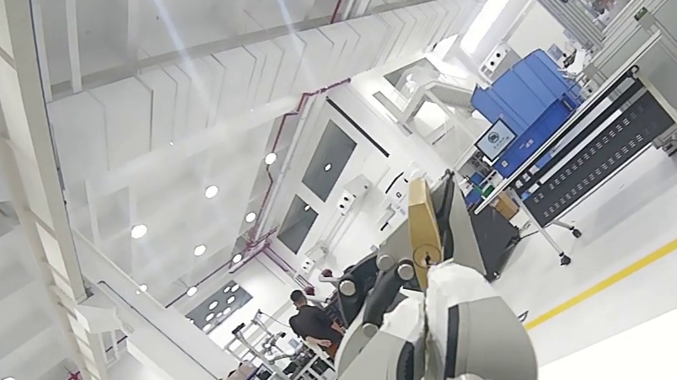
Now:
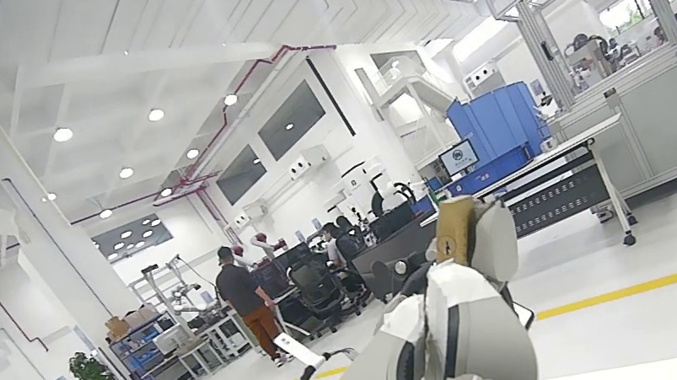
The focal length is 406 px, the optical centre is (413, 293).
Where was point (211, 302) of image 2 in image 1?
[297, 346]
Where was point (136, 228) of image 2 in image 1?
[220, 297]
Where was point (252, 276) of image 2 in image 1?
[327, 312]
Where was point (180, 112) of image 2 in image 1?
[231, 183]
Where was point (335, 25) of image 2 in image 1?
[344, 59]
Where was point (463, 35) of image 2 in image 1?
[467, 27]
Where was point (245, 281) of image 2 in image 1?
[321, 318]
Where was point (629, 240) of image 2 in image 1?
out of view
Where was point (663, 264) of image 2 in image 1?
out of view
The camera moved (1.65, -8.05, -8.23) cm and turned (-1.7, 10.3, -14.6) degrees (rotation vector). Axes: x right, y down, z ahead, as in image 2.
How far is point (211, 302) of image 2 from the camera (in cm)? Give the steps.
In image 1: (297, 346)
Lens distortion: small
Without the rotation = (297, 346) rotated by (1.7, -10.3, 14.6) degrees = (205, 295)
Parallax in y = 295 - 302 = -7 px, too small to triangulate
Estimated depth ≈ 596.1 cm
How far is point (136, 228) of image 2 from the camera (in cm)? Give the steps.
In image 1: (220, 297)
Lens distortion: too large to triangulate
Estimated depth ≈ 615.6 cm
